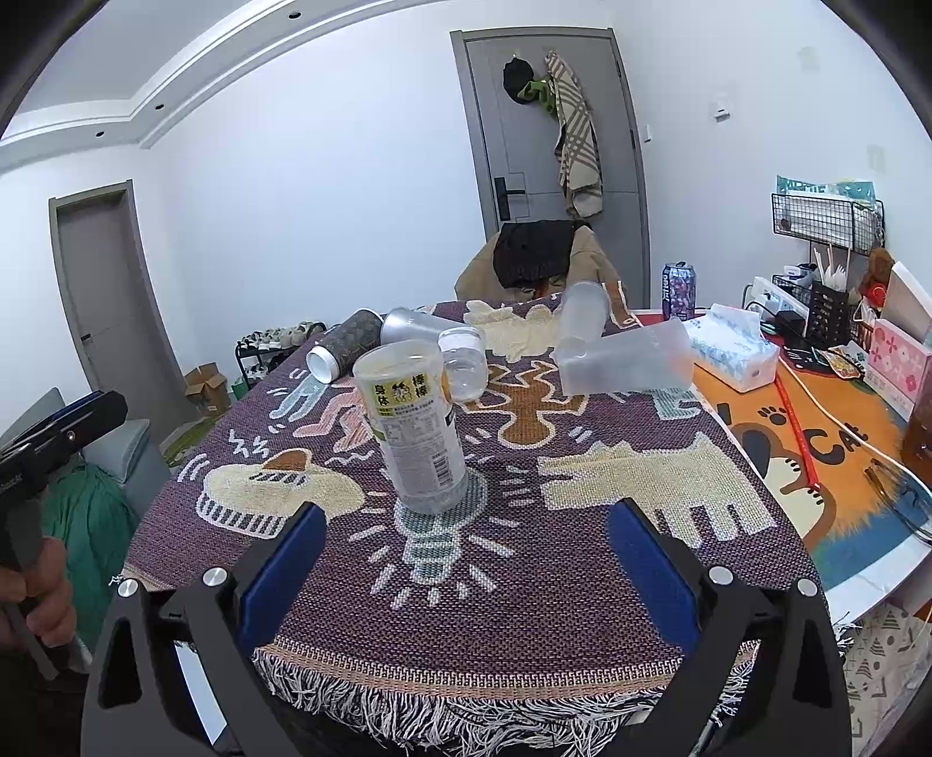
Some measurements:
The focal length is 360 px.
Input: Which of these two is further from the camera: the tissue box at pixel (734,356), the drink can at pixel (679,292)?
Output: I think the drink can.
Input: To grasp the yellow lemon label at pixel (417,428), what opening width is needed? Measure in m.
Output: That'd be about 0.057m.
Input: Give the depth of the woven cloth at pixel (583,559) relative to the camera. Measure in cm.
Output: Approximately 22.1cm.
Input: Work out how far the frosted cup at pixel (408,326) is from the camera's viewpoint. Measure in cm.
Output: Approximately 54.1cm.
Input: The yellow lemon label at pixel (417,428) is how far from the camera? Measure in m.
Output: I'd estimate 0.236m.
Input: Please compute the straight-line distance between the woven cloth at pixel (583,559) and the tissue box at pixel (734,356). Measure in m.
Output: ~0.328m
